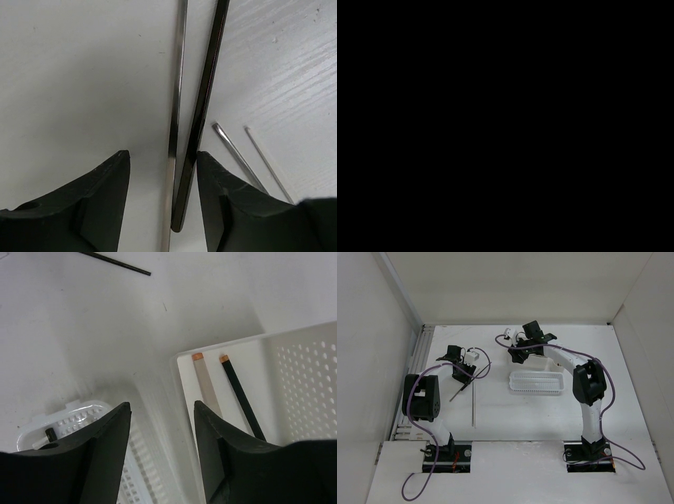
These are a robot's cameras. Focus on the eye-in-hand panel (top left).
**Is the distance from the camera to pixel (76,206) greater than the distance to the dark stick at (208,83)?**
nope

**Checking: how far is the metallic stick at (177,98) from my camera right now? Reply in plain English.**
From the viewpoint of this photo, the metallic stick at (177,98) is 5.5 inches away.

**As seen in the photo, which lies farther from the camera: pixel (53,193) or pixel (126,81)? Reply in plain English.**
Depth comparison of pixel (53,193) and pixel (126,81): the farther is pixel (126,81).

**Which is nearer to us in this shot, pixel (326,181) or pixel (207,105)? Reply in plain English.**
Between pixel (326,181) and pixel (207,105), the lens is nearest to pixel (207,105).

**Is pixel (273,6) more than 7 inches from where the picture was taken?**
nope

